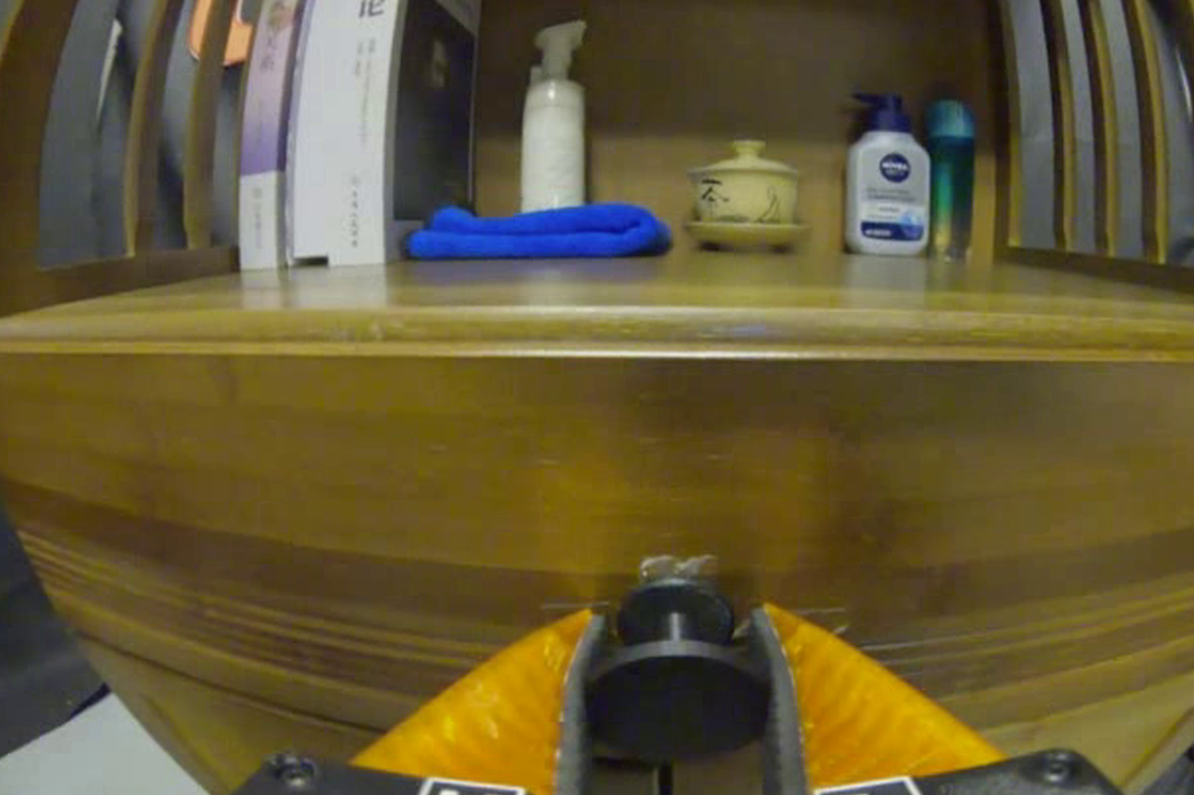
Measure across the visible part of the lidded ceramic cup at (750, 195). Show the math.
True size ≈ 6.9 cm
Opposite edges: (692, 193), (797, 197)
Size in pixels = √((797 - 692)² + (197 - 193)²) = 105 px
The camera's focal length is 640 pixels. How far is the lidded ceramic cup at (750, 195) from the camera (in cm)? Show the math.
Distance from the camera = focal length × true size / size in pixels = 640 × 6.9 / 105 = 42.1 cm
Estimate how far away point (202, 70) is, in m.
0.242
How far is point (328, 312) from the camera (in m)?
0.134
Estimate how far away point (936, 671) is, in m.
0.146
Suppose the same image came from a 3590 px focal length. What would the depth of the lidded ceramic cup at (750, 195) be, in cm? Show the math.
Distance from the camera = focal length × true size / size in pixels = 3590 × 6.9 / 105 = 235.9 cm
